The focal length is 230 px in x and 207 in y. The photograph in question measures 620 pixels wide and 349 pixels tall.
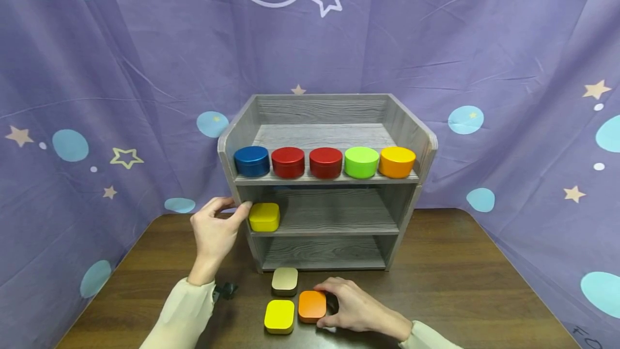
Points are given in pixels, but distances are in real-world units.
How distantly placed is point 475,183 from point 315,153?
53.9cm

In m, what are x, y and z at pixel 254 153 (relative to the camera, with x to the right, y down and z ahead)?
(-0.099, -0.038, 0.369)

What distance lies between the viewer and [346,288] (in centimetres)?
43.6

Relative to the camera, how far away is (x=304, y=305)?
1.521 ft

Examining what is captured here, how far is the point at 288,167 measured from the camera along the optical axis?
365 mm

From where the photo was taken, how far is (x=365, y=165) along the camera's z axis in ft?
1.202

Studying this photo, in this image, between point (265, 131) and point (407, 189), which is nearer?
point (407, 189)

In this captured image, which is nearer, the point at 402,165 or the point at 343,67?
the point at 402,165

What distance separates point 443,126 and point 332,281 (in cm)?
48.6

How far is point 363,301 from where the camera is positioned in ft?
1.378

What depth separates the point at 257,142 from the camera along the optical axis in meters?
0.486

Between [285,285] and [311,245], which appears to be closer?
[285,285]

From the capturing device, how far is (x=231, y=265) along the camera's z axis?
0.597 metres

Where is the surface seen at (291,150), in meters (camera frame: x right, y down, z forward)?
(-0.040, -0.043, 0.375)

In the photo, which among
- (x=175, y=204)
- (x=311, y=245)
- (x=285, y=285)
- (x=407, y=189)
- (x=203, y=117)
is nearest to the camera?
(x=407, y=189)

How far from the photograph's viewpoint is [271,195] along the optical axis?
22.27 inches

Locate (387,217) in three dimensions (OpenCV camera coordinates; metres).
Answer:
(0.154, 0.101, 0.498)

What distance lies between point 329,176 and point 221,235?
0.668 ft

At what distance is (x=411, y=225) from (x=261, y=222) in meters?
0.485

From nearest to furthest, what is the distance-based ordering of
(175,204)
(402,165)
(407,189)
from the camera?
(402,165) < (407,189) < (175,204)

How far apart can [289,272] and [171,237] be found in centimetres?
37.6

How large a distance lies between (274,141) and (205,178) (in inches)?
11.71

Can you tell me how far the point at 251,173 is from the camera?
1.216ft
